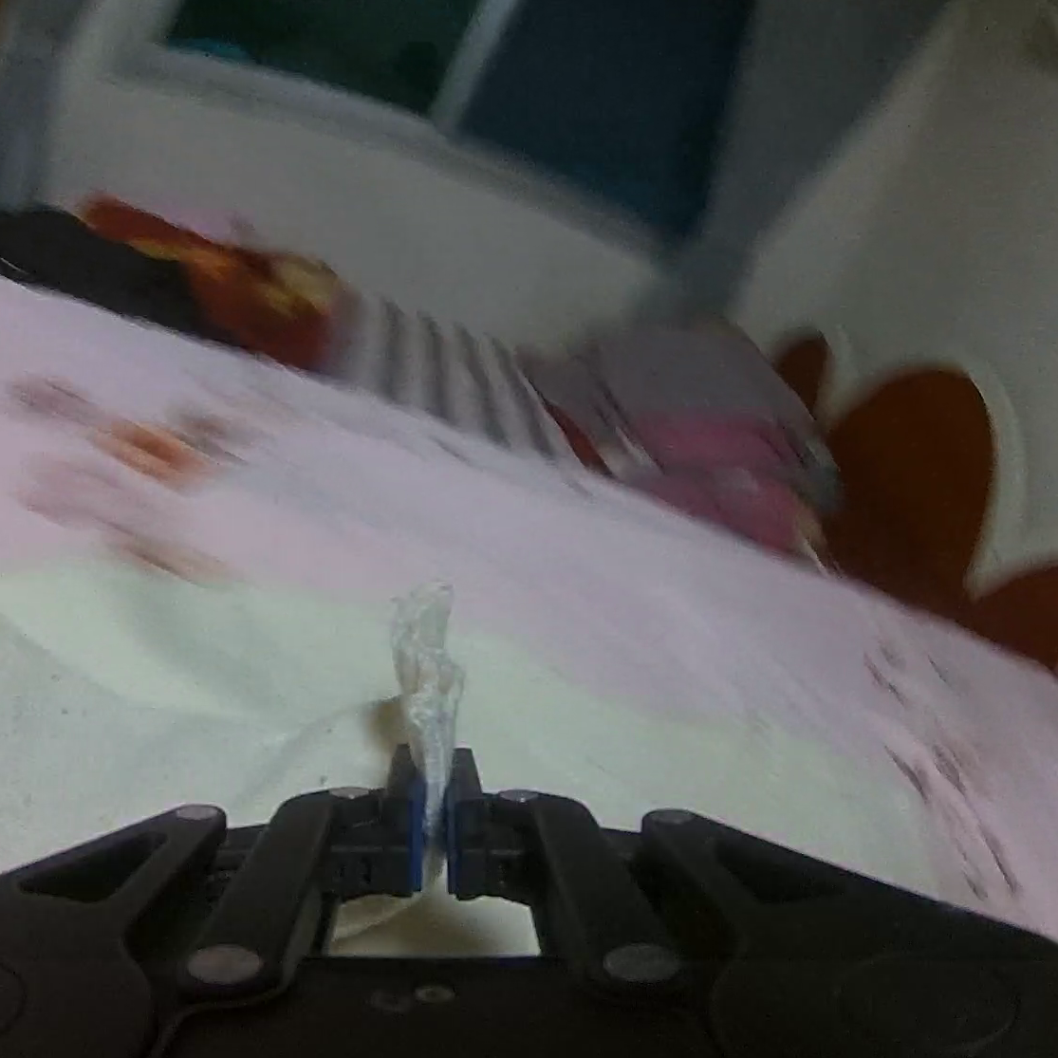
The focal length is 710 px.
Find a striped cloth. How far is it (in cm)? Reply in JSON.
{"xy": [423, 363], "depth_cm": 146.7}
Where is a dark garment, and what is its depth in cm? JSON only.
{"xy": [44, 248], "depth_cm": 83.2}
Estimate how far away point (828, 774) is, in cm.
36.3
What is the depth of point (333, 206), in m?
1.617
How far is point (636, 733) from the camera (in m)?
0.320
